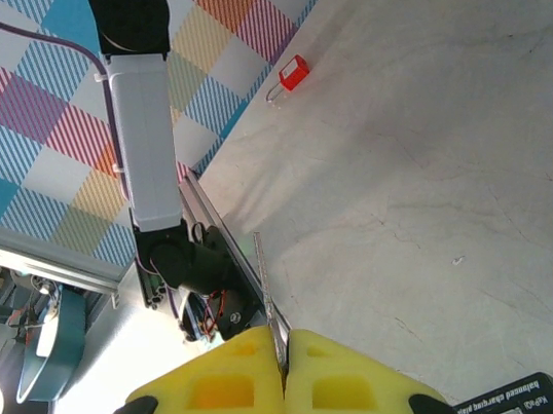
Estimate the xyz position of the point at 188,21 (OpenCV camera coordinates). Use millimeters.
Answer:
(-153, -324, 694)

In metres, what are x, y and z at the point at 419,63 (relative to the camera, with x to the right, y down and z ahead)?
(0.164, -0.165, 0.457)

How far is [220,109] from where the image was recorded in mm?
788

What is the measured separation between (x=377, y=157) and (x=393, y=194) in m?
0.056

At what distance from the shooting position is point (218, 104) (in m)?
0.782

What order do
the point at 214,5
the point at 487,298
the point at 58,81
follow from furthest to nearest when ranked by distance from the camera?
the point at 214,5
the point at 58,81
the point at 487,298

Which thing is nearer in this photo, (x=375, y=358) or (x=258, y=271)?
(x=375, y=358)

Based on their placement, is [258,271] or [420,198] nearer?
[420,198]

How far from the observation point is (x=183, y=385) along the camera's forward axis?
6.8 cm

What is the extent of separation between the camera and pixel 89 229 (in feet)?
2.598

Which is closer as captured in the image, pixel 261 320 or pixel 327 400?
pixel 327 400

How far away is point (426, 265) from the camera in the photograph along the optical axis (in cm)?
35.1

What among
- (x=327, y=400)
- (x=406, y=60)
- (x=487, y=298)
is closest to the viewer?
(x=327, y=400)

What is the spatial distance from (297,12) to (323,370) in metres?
0.798

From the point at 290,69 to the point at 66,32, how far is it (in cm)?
36.1

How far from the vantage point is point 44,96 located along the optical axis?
25.91 inches

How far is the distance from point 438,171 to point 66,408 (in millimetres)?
819

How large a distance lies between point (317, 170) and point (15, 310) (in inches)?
44.88

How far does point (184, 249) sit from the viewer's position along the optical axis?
49.0 cm

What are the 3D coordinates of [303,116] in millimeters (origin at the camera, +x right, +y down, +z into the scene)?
(40, -132, 589)

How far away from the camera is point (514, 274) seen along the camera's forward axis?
11.63 inches

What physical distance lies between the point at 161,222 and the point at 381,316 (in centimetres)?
25.6

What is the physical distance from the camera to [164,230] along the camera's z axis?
46.8cm
